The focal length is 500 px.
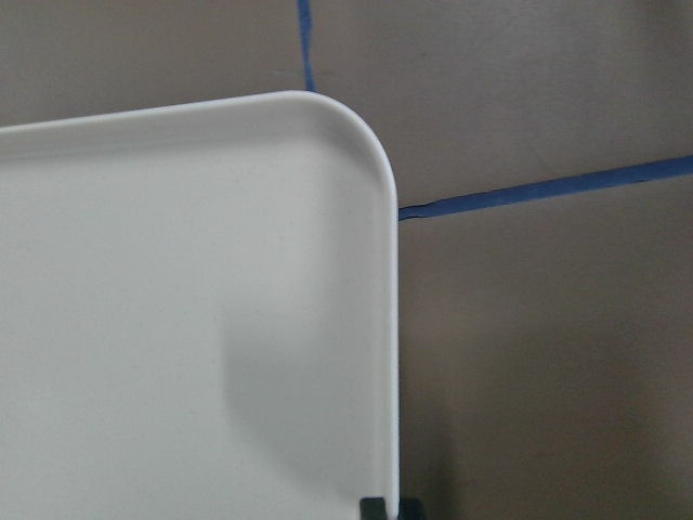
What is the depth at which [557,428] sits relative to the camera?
288 mm

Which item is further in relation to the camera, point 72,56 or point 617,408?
point 72,56

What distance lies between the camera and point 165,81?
393 millimetres

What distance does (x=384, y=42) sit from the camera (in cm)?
33.4

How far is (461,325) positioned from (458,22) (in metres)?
0.192

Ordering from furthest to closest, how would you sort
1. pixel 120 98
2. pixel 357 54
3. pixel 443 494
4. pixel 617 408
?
pixel 120 98 → pixel 357 54 → pixel 443 494 → pixel 617 408

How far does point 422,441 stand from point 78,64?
0.409 meters

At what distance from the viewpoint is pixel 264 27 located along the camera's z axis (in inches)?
14.37

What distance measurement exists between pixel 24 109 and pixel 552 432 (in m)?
0.495

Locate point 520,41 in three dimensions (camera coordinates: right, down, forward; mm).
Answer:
(105, -132, 305)

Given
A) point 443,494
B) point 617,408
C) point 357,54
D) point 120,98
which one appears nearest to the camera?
point 617,408

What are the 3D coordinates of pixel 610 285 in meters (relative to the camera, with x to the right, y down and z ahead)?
(0.148, 0.015, 0.283)

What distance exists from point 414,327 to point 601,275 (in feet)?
0.369

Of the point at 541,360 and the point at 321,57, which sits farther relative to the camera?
the point at 321,57

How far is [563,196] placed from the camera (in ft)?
0.961

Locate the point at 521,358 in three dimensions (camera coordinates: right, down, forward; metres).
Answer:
(0.103, 0.059, 0.296)

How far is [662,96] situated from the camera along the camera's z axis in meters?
0.278

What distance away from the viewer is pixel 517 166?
30.3 centimetres

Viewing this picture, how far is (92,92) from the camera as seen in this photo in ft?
1.374

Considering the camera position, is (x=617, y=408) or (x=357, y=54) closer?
(x=617, y=408)

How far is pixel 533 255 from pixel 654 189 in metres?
0.073

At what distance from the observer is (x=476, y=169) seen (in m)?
0.310

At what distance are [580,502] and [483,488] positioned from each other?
0.054m
